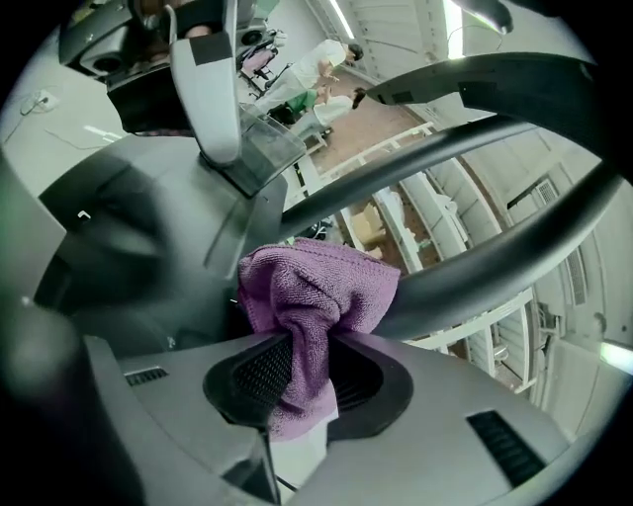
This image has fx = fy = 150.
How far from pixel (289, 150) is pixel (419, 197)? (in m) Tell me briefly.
It's about 1.88m.
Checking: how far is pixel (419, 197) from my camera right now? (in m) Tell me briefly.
1.46m.
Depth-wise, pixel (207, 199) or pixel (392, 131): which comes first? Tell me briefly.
It looks like pixel (207, 199) is nearer.
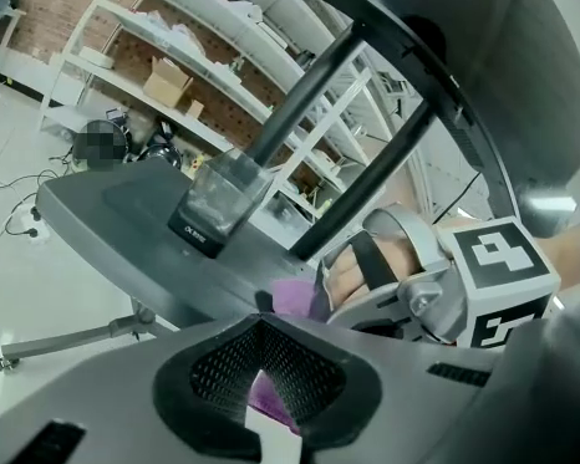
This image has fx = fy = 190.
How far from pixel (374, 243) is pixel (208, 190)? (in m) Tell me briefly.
It's about 0.16m.
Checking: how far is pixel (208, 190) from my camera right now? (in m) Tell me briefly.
0.17m.
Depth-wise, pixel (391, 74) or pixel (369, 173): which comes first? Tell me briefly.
It looks like pixel (369, 173) is nearer.
